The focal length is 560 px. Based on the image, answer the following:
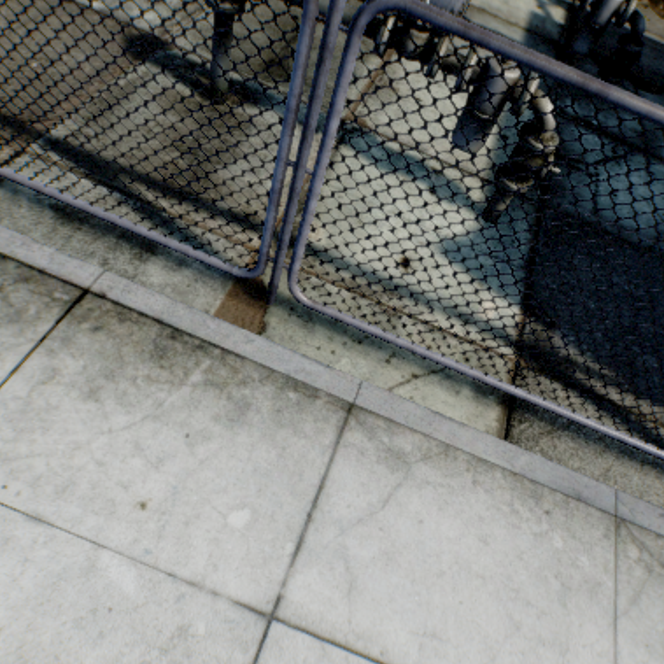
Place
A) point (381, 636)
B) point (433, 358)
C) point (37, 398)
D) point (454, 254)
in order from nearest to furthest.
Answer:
1. point (381, 636)
2. point (37, 398)
3. point (433, 358)
4. point (454, 254)

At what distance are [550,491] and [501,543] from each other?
0.54 meters

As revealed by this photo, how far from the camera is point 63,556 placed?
9.14 feet

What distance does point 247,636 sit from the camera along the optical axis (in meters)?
2.75

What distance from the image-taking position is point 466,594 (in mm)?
3089

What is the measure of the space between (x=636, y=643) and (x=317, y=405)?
90.0 inches

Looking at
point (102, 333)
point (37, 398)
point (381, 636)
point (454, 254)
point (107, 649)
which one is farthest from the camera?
point (454, 254)

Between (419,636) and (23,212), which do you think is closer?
(419,636)

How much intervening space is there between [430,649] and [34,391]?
255cm

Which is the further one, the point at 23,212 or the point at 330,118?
the point at 23,212

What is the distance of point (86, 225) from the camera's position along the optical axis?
399 cm

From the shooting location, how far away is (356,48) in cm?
243

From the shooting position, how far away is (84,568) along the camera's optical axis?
2775 mm

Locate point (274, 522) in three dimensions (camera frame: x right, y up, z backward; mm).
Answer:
(-305, -1041, -3091)

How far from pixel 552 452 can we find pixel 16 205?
4.04m

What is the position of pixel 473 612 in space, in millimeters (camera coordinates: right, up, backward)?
(784, -1529, -3044)

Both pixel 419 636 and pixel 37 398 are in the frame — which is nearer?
pixel 419 636

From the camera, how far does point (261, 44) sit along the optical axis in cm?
590

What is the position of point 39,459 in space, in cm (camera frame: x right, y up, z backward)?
(-152, -67, -302)

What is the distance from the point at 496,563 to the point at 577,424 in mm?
1267

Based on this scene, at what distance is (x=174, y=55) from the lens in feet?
17.8

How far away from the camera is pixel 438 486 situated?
11.3ft

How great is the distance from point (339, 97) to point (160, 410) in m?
1.99
